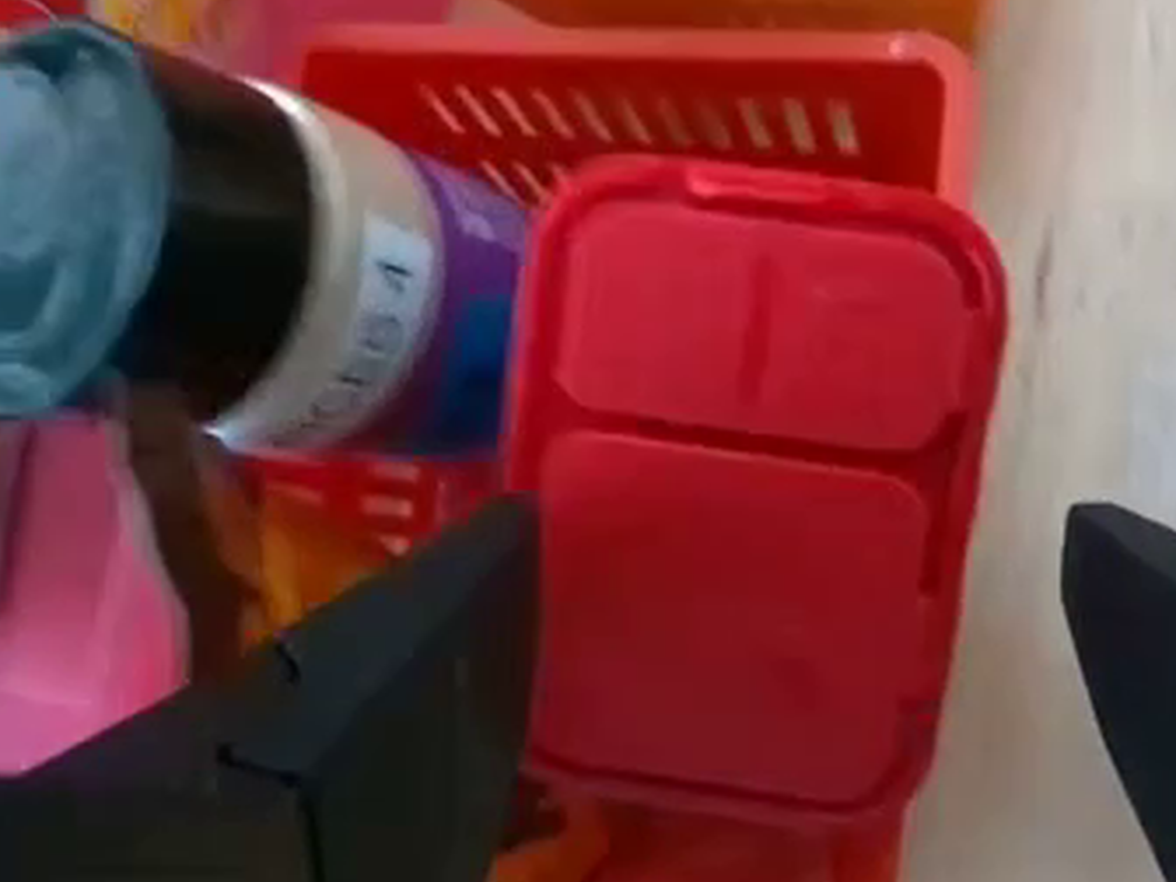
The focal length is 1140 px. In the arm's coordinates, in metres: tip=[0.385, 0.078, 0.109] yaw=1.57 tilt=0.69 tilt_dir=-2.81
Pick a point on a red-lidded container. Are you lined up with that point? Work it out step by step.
Red-lidded container: at (757, 330)
Spot straight below the gripper: (810, 547)
Offset right in the image ≈ -0.003 m
Offset up in the image ≈ 0.020 m
Image right, in the arm's axes = (cos(yaw), sin(yaw)) = (cos(1.57), sin(1.57)) = (0.001, 1.000)
Image up, in the arm's axes = (-sin(yaw), cos(yaw)) = (-1.000, 0.001)
Move = offset right · image right + offset up · image up = -0.003 · (0.001, 1.000) + 0.020 · (-1.000, 0.001) = (-0.020, -0.003) m
Goal = tip + move = (0.385, 0.078) + (-0.020, -0.003) = (0.365, 0.075) m
Distance to move = √((-0.020)² + (-0.003)²) = 0.02022 m
Lined up (within 0.02 m)? 0.02022 ≥ 0.02, so no
